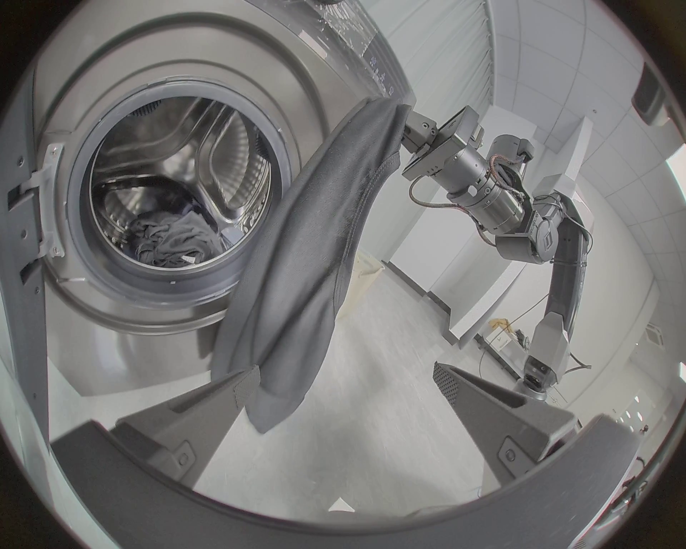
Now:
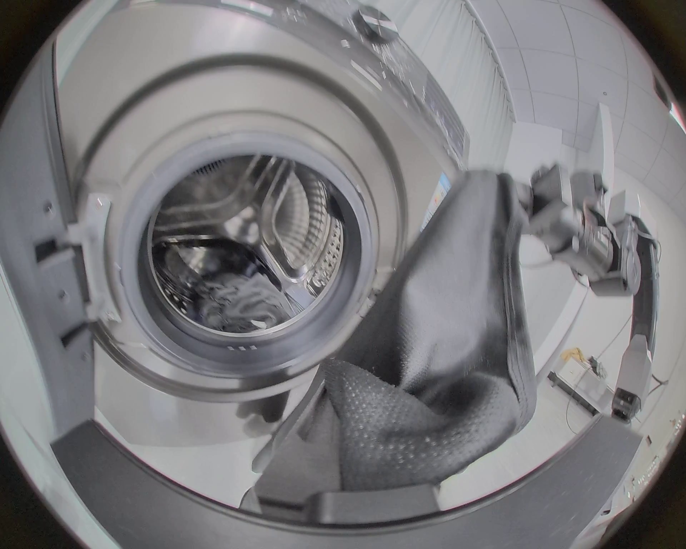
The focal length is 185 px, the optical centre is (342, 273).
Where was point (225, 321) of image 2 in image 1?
[157, 257]
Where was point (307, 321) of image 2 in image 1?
[233, 256]
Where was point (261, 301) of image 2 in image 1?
[191, 237]
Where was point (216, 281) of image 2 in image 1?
[151, 219]
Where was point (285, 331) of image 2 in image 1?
[211, 265]
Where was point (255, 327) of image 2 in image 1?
[185, 262]
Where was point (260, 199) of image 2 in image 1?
[200, 137]
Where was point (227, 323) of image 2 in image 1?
[159, 258]
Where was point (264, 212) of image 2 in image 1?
[202, 151]
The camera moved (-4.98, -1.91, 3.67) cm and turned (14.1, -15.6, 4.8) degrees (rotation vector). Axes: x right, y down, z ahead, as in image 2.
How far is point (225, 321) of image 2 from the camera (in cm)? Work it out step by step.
Match in image 1: (157, 257)
Lens distortion: too large to triangulate
Estimated depth ≈ 29.9 cm
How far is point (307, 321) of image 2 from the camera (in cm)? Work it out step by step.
Match in image 1: (233, 256)
Lens distortion: too large to triangulate
Estimated depth ≈ 34.7 cm
